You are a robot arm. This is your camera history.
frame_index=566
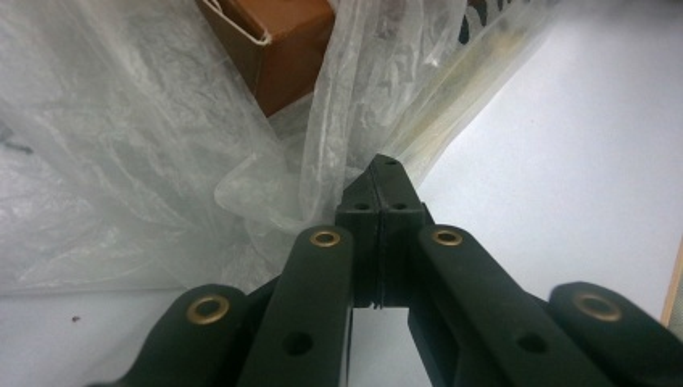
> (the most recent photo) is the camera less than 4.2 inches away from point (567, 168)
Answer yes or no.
No
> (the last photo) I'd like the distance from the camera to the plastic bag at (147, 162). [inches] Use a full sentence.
The distance from the camera to the plastic bag at (147, 162) is 3.9 inches.
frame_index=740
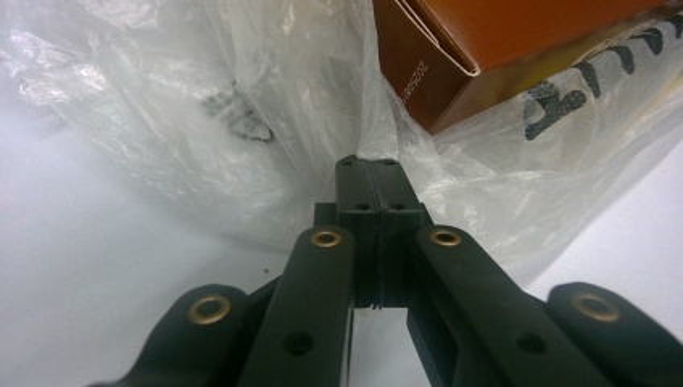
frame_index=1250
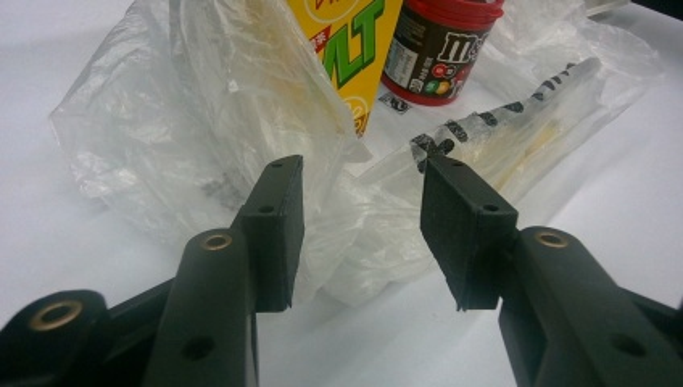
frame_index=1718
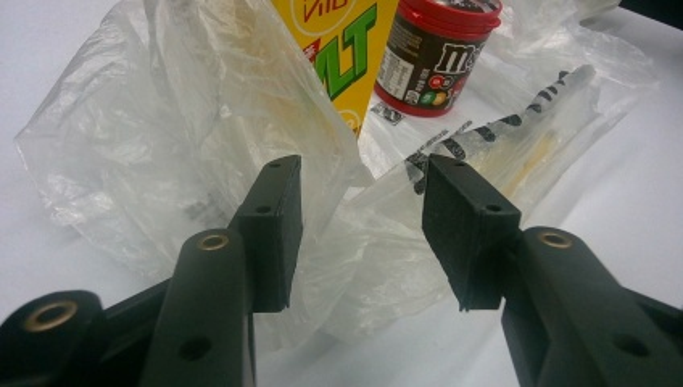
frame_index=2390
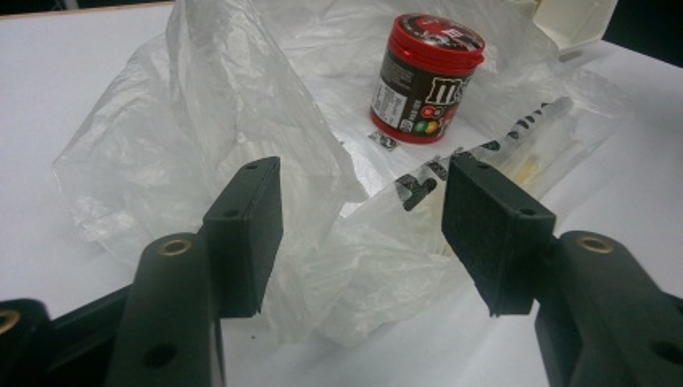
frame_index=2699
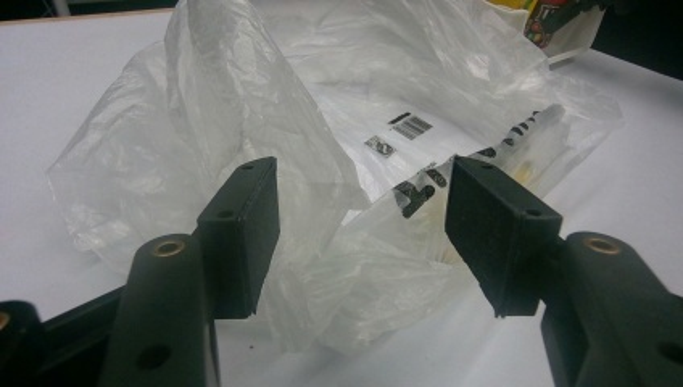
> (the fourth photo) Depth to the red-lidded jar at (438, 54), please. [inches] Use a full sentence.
The estimated depth of the red-lidded jar at (438, 54) from the camera is 8.4 inches.
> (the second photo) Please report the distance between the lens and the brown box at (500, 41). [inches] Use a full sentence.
From where the picture was taken, the brown box at (500, 41) is about 3.6 inches away.
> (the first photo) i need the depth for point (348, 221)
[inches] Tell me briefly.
Point (348, 221) has a depth from the camera of 3.1 inches.
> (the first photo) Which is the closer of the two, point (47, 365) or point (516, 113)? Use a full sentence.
Out of point (47, 365) and point (516, 113), closest to the camera is point (47, 365).
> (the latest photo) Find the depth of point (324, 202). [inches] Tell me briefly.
Point (324, 202) sits 5.1 inches from the camera.
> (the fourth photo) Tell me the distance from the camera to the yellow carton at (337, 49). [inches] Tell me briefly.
The depth of the yellow carton at (337, 49) is 5.9 inches.
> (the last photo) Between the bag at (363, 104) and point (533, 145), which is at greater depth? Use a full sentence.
Ranking the bag at (363, 104) and point (533, 145) by depth, the farther comes out as the bag at (363, 104).
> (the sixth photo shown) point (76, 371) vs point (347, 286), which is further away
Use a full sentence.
Comparing how far point (76, 371) and point (347, 286) are from the camera, the farther is point (347, 286).
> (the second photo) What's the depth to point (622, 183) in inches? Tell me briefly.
In camera coordinates, point (622, 183) has a depth of 6.1 inches.
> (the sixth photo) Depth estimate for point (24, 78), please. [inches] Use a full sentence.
Relative to the camera, point (24, 78) sits at a depth of 9.9 inches.
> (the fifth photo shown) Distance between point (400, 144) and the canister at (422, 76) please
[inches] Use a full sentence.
The segment joining point (400, 144) and the canister at (422, 76) has a length of 2.1 inches.
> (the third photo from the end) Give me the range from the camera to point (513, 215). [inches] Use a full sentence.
Seen from the camera, point (513, 215) lies at a depth of 3.0 inches.
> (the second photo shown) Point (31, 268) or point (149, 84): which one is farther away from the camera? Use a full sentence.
Of the pair point (31, 268) and point (149, 84), the one farther out is point (149, 84).
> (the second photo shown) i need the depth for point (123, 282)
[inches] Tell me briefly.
The z-distance from the camera to point (123, 282) is 3.9 inches.
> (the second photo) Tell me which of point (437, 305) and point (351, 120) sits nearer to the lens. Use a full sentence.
Of point (437, 305) and point (351, 120), the one in front from the camera's view is point (437, 305).
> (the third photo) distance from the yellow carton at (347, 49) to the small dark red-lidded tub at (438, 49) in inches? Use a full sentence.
From the yellow carton at (347, 49) to the small dark red-lidded tub at (438, 49) it is 3.4 inches.
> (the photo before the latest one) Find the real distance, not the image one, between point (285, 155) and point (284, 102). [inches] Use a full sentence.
In the real scene, point (285, 155) and point (284, 102) are separated by 0.8 inches, point to point.
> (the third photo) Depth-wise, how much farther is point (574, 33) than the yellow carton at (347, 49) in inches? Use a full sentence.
Behind the yellow carton at (347, 49), at a greater camera distance, sits point (574, 33), by 3.3 inches.
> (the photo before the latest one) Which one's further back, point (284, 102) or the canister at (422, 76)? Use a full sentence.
Of point (284, 102) and the canister at (422, 76), the more distant from the viewpoint is the canister at (422, 76).
